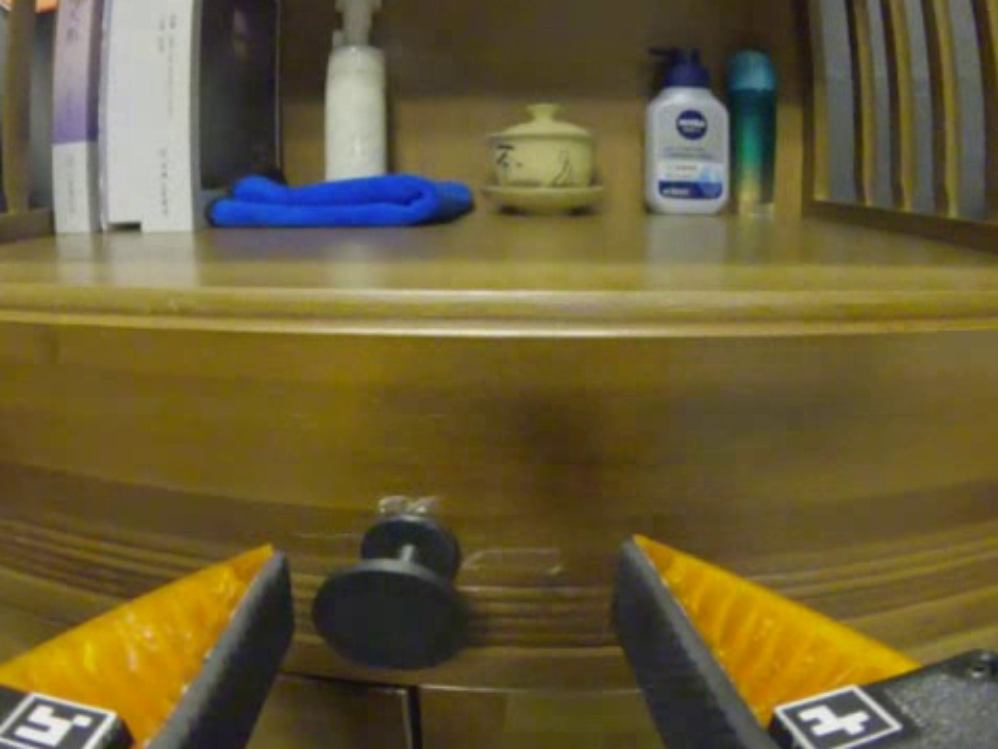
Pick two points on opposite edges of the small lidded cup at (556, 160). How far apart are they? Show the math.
Real size ~ 7.0 cm
Opposite edges: (490, 160), (595, 160)
Apparent size = 595 - 490 = 105 px
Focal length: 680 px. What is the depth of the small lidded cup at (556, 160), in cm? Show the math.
Depth = focal length * real size / apparent size = 680 * 7.0 / 105 = 45.3 cm
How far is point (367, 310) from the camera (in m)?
0.17
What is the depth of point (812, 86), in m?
0.45
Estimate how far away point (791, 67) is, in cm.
47.1
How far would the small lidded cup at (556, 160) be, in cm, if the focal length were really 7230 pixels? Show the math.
Depth = focal length * real size / apparent size = 7230 * 7.0 / 105 = 482.0 cm
